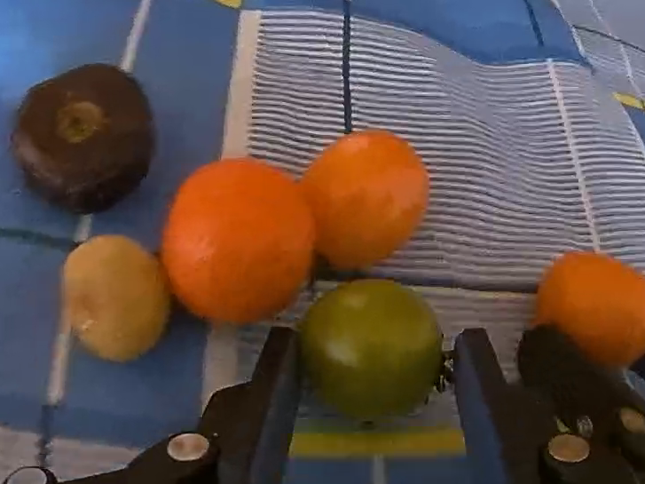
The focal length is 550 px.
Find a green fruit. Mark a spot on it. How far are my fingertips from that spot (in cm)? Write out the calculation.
Where the fingertips would meet: at (373, 341), depth ≈ 13.1 cm
Green fruit: at (372, 344), depth ≈ 10.3 cm
Ahead = object depth - fingertip depth = 10.3 - 13.1 = -2.8 cm
Right of the fingertips ≈ 0.0 cm
Down from the fingertips ≈ -0.7 cm
Total distance = sqrt(ahead^2 + right^2 + down^2) = sqrt((-2.8)^2 + 0.0^2 + (-0.7)^2) = 2.9 cm
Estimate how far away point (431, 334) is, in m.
0.111
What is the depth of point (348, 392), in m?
0.106
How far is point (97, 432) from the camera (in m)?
0.103
